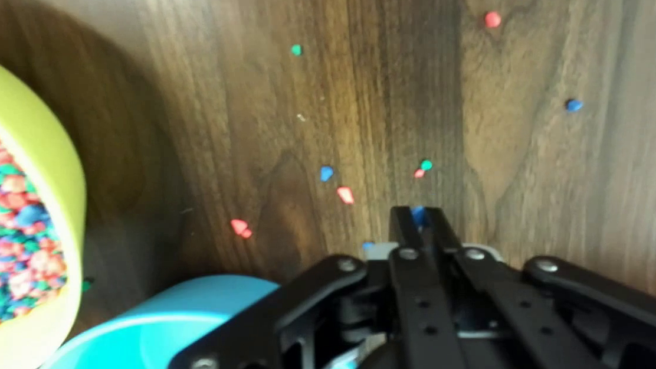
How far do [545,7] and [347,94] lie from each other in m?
0.091

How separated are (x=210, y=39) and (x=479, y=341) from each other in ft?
0.526

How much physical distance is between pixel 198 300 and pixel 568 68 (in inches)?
7.70

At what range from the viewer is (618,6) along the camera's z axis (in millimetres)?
181

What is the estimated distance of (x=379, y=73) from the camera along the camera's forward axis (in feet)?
0.640

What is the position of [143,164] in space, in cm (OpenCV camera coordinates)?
(-9.2, -1.0, 21.7)

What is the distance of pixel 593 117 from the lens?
0.203 m

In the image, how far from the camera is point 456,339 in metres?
0.084

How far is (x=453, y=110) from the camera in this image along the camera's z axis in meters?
0.202

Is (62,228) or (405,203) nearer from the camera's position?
(62,228)

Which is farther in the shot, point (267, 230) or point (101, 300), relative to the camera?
point (101, 300)

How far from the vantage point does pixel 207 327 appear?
263 millimetres

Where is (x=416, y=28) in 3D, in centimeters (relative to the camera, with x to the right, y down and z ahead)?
(3.8, -6.7, 18.6)

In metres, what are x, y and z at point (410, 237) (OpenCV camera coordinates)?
(0.027, 0.017, 0.140)

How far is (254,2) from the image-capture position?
183mm

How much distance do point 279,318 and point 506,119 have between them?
0.155 meters

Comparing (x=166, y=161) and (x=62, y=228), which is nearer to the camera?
(x=62, y=228)

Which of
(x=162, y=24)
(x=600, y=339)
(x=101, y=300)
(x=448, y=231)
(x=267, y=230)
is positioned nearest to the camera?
(x=600, y=339)

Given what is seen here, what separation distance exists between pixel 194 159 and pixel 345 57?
89 mm

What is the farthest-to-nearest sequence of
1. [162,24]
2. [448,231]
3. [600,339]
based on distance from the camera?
[162,24] > [448,231] > [600,339]

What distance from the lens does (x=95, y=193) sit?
225mm

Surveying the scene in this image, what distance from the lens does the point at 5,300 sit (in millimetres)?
208

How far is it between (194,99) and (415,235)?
12.2 cm
